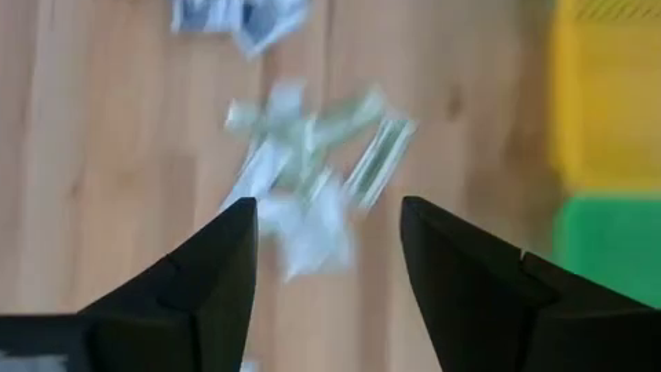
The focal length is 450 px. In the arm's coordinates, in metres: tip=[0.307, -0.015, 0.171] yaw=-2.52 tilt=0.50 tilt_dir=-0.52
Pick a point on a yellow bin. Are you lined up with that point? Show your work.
Yellow bin: pixel (646, 29)
Spot straight below the gripper: (376, 199)
Gap right in the picture ~ 0.161 m
Gap up in the picture ~ 0.101 m
Picture right, in the arm's axes = (cos(yaw), sin(yaw)) = (cos(-2.52), sin(-2.52)) = (-0.813, -0.582)
Picture up, in the arm's axes = (-sin(yaw), cos(yaw)) = (0.582, -0.813)
Move = gap right * picture right + gap up * picture up = 0.161 * (-0.813, -0.582) + 0.101 * (0.582, -0.813) = (-0.072, -0.176) m
Goal = tip + move = (0.307, -0.015) + (-0.072, -0.176) = (0.235, -0.191) m
Length of the move = sqrt((-0.072)**2 + (-0.176)**2) = 0.190 m
Lined up (within 0.02 m)? 0.190 >= 0.02, so no
